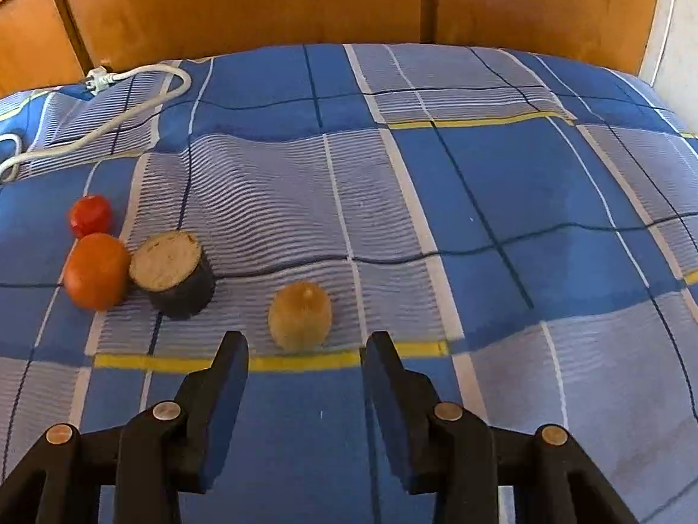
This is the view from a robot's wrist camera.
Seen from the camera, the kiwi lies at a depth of 14 centimetres.
